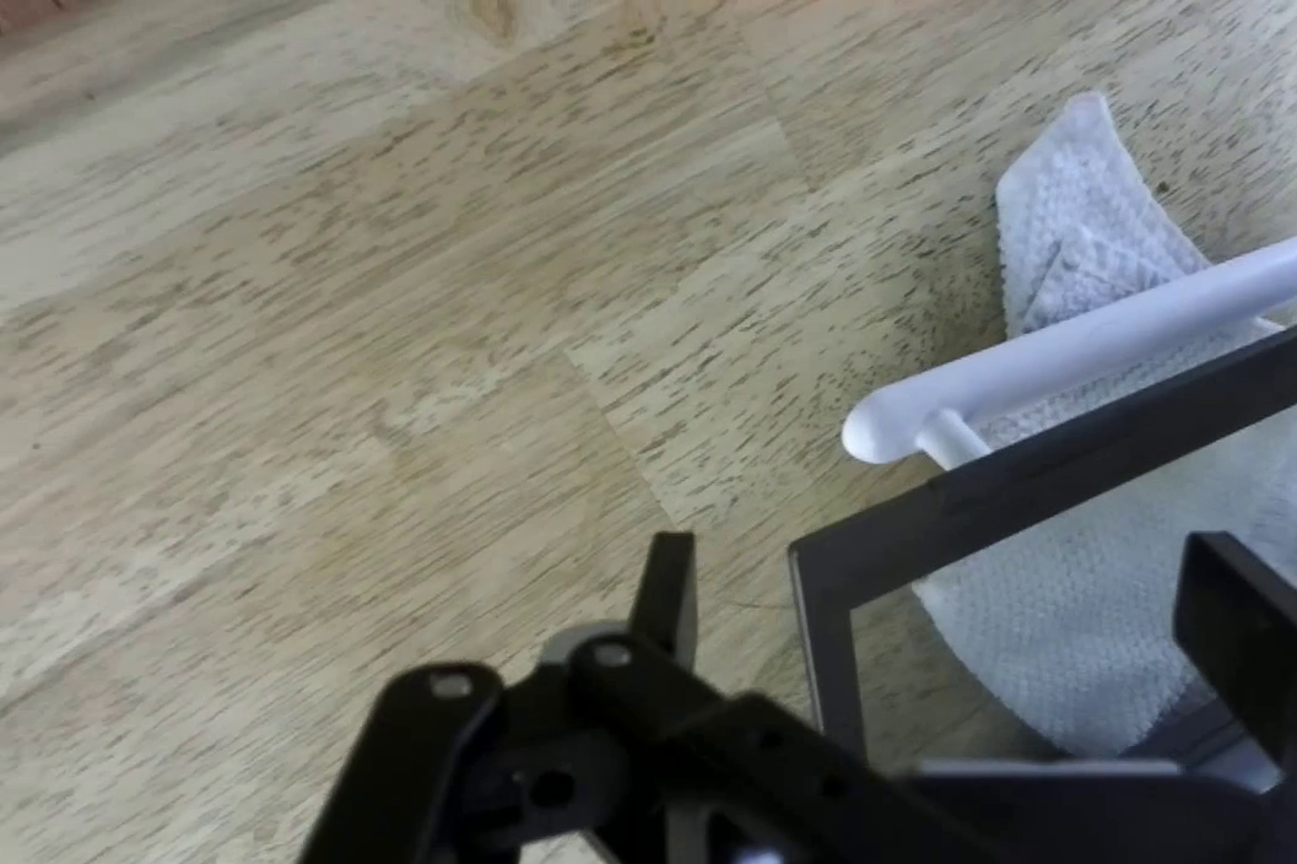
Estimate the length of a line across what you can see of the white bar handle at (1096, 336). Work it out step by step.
Actual span ~ 2.1 cm
Opposite edges: (1088, 312), (1110, 375)
Apparent span = sqrt((1110 - 1088)**2 + (375 - 312)**2) = 67 px
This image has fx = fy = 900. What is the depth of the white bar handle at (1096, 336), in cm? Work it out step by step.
Distance = focal length * actual span / apparent span = 900 * 2.1 / 67 = 28.2 cm
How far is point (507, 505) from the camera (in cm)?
23.3
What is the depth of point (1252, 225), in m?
0.320
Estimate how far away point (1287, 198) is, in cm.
32.5
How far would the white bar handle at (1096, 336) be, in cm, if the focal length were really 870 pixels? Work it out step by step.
Distance = focal length * actual span / apparent span = 870 * 2.1 / 67 = 27.3 cm
